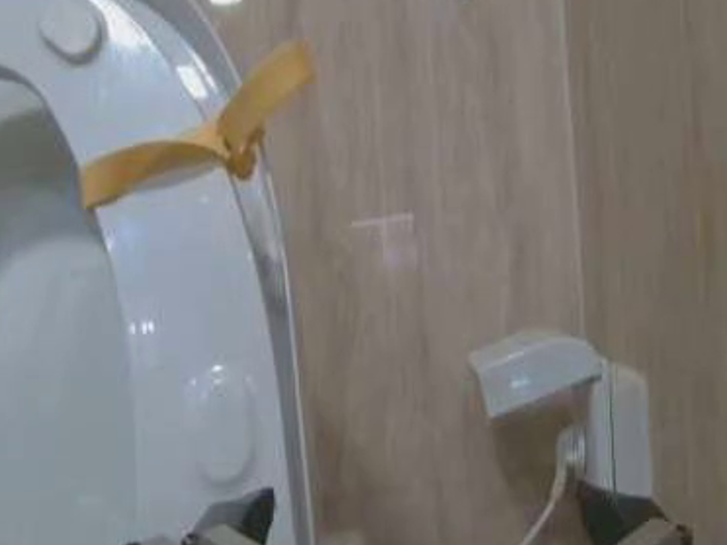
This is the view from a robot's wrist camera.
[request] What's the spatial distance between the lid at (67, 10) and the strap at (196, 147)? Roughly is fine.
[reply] 11 centimetres.
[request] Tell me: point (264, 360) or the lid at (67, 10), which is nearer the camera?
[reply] Point (264, 360).
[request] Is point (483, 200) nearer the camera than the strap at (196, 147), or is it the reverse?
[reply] The strap at (196, 147).
